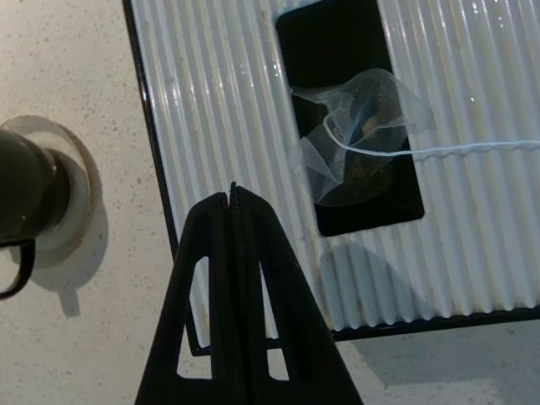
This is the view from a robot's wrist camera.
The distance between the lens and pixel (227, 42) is 0.171 m.
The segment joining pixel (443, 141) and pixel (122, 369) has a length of 0.295 m.
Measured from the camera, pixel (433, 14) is 0.152 m away.
